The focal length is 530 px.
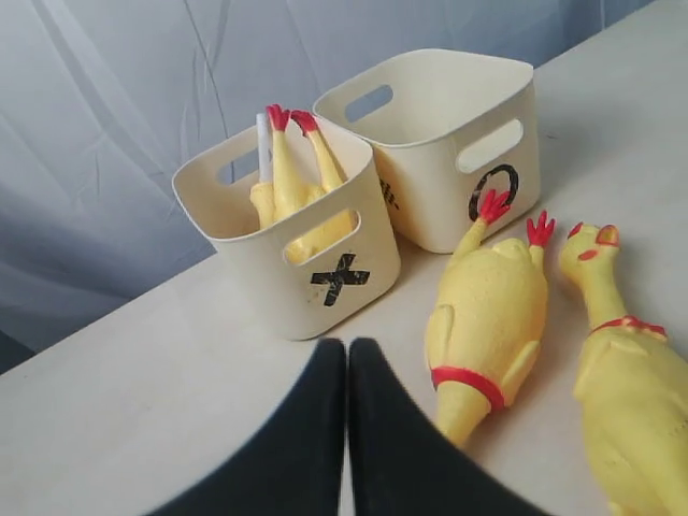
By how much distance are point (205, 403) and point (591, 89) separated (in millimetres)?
664

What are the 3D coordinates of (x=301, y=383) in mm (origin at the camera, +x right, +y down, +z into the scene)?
(-7, 27, 94)

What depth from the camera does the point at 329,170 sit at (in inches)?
23.13

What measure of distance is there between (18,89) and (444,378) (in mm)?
650

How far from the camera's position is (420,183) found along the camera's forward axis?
507mm

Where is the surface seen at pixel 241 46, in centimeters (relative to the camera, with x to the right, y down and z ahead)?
(-14.7, -27.1, 77.0)

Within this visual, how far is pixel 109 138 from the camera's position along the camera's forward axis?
76.1 cm

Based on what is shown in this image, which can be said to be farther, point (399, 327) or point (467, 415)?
point (399, 327)

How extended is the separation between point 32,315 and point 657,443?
989mm

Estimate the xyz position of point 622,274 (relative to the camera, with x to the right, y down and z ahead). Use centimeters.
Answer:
(24.7, 3.6, 47.2)

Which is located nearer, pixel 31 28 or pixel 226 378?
pixel 226 378

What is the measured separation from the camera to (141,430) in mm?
509

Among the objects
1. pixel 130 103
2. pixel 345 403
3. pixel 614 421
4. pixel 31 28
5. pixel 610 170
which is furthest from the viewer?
pixel 130 103

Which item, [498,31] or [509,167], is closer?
[509,167]

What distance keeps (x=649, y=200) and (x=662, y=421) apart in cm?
32.5

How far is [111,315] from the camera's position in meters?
0.69

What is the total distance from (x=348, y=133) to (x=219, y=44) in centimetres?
32.2

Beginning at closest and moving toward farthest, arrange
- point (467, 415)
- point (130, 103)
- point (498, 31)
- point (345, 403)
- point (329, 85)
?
point (345, 403), point (467, 415), point (130, 103), point (329, 85), point (498, 31)

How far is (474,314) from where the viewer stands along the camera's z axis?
38.8 centimetres

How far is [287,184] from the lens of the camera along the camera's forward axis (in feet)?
1.83

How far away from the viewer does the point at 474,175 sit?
508mm

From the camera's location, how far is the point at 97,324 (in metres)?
0.69

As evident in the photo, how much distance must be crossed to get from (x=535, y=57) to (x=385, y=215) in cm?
67.8
